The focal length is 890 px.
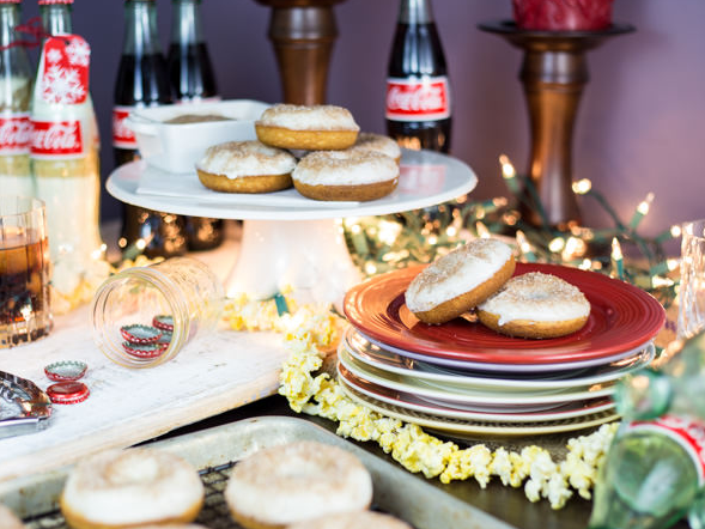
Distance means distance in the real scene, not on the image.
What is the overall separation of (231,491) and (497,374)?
1.03 feet

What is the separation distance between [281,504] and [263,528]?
2 centimetres

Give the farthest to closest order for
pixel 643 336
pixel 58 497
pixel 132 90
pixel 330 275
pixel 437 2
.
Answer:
pixel 437 2, pixel 132 90, pixel 330 275, pixel 643 336, pixel 58 497

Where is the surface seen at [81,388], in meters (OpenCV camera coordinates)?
(-0.27, 0.12, 0.89)

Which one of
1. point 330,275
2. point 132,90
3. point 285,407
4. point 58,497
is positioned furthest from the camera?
point 132,90

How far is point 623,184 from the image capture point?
1.62 metres

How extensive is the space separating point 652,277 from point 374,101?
0.91 m

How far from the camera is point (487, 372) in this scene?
85cm

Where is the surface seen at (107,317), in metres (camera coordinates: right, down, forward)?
(-0.27, 0.06, 0.98)

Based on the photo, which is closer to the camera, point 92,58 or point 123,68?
point 123,68

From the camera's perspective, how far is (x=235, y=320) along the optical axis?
1.08m

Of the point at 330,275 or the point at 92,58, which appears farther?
the point at 92,58

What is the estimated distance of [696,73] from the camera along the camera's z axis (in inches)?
58.9

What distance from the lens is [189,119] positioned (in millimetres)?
1209

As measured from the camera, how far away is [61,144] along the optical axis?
1149 mm

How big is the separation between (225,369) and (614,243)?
50cm

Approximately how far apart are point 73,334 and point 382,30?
1.03 metres

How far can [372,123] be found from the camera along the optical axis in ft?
6.26

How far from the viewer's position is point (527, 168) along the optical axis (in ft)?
5.20

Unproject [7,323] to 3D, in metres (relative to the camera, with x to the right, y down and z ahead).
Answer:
(-0.40, 0.07, 1.03)

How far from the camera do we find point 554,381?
2.52ft

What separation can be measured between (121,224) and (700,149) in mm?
1023
